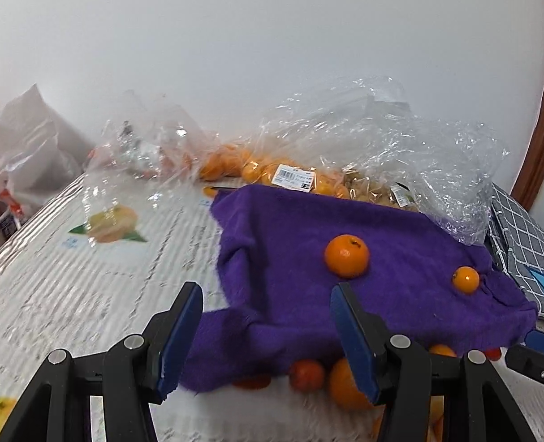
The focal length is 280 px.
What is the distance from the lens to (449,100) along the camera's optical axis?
0.434 m

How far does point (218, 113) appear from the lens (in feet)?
1.477

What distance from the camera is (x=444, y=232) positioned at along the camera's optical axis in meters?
0.343

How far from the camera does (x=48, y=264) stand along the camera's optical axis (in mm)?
187

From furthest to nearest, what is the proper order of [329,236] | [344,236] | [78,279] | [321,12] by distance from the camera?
[321,12]
[329,236]
[344,236]
[78,279]

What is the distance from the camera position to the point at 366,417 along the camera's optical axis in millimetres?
139

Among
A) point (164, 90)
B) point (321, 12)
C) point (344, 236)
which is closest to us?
point (344, 236)

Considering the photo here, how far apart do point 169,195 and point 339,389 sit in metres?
0.280

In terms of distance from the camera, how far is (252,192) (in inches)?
12.29

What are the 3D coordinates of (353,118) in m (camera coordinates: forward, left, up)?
(0.433, -0.140, 0.174)

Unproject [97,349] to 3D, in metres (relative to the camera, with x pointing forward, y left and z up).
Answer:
(0.142, 0.116, -0.087)

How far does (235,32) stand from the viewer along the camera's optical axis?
0.375 m

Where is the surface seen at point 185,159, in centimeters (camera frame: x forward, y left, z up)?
(32.7, 10.8, 7.7)

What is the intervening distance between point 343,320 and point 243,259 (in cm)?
11.9

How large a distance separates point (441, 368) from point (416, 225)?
0.330 m

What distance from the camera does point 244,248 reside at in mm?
216

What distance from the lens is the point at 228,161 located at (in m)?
0.423

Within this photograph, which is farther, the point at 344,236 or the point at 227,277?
the point at 344,236

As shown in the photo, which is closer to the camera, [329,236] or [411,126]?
[329,236]

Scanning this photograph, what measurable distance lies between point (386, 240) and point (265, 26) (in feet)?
1.250

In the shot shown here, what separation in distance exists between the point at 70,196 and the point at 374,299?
1.221 ft

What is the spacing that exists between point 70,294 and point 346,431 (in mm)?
224
